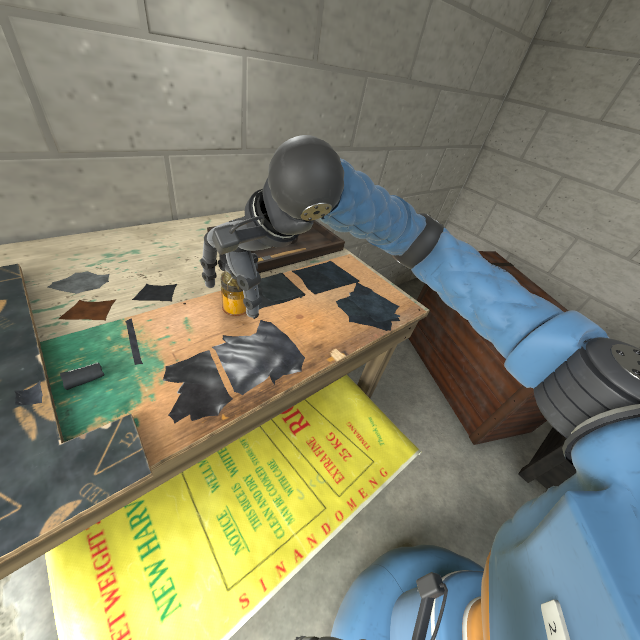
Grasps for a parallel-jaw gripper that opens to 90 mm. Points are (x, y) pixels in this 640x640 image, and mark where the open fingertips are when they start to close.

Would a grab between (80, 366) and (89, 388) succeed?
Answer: Yes

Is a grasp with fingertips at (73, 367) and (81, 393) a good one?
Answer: Yes

